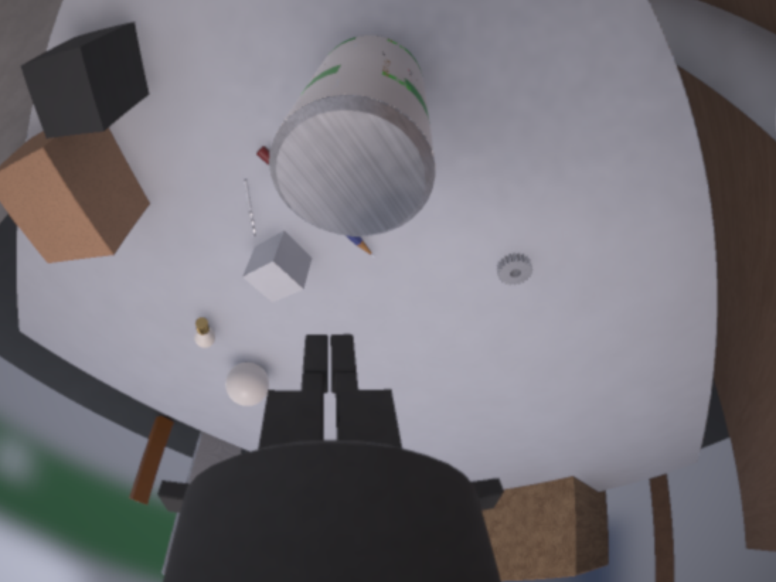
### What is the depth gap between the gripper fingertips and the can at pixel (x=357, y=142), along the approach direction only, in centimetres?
1.0 cm

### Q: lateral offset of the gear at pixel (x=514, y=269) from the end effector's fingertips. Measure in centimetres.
right: 17.0 cm

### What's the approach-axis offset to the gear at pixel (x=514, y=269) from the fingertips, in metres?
0.161 m

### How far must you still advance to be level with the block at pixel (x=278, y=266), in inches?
6.1 in

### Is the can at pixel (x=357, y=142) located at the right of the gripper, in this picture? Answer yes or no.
yes

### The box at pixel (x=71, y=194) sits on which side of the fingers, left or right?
left

